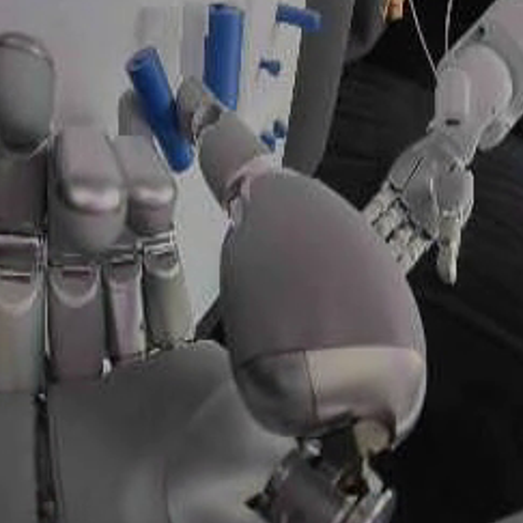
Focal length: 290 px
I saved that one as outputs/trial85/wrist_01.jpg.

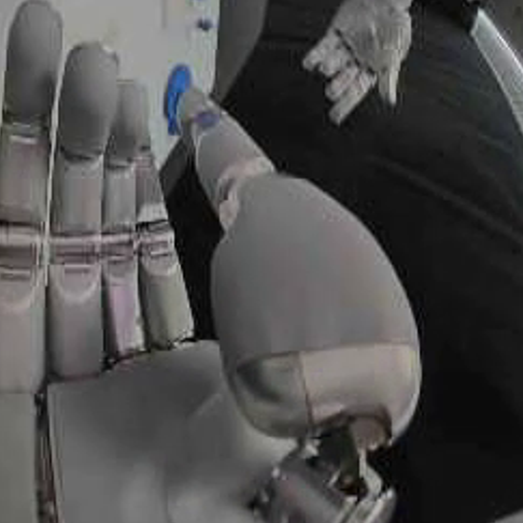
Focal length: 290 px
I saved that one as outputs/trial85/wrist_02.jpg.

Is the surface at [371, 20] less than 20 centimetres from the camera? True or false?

false

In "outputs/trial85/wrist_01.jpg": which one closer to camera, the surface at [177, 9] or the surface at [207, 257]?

the surface at [177, 9]

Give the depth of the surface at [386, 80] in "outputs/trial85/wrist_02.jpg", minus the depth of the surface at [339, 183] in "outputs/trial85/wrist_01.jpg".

-109.5 centimetres

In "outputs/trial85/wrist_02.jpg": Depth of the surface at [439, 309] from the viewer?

92.4 centimetres

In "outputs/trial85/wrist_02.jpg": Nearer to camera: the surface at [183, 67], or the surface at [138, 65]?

the surface at [138, 65]

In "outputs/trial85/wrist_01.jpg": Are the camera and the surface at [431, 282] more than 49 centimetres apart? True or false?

true

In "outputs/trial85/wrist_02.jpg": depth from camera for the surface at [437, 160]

123.5 centimetres

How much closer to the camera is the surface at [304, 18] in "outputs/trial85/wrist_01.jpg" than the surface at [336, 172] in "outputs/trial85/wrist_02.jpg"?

82.9 centimetres

